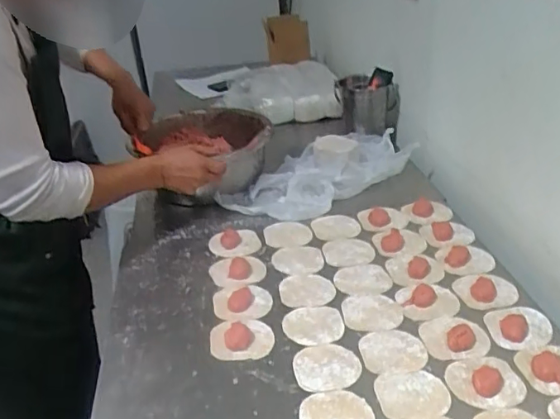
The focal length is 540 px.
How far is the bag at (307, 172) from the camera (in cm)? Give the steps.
Endpoints: (214, 198), (418, 145)
Real size ≈ 43.0 cm
Size in the image = √((418 - 214)² + (198 - 145)²) = 211 px
Depth = focal length · real size / size in the image = 540 · 43.0 / 211 = 110.0 cm
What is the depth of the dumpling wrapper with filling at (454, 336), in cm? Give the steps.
Endpoints: (423, 343), (487, 334)
Real size ≈ 8.7 cm
Size in the image = √((487 - 423)² + (343 - 334)²) = 65 px
Depth = focal length · real size / size in the image = 540 · 8.7 / 65 = 72.3 cm
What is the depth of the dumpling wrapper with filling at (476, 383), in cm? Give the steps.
Endpoints: (448, 386), (522, 380)
Real size ≈ 9.1 cm
Size in the image = √((522 - 448)² + (386 - 380)²) = 74 px
Depth = focal length · real size / size in the image = 540 · 9.1 / 74 = 66.4 cm
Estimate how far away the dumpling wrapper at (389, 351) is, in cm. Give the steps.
Endpoints: (360, 355), (425, 348)
Real size ≈ 8.6 cm
Size in the image = √((425 - 360)² + (355 - 348)²) = 65 px
Depth = focal length · real size / size in the image = 540 · 8.6 / 65 = 71.4 cm
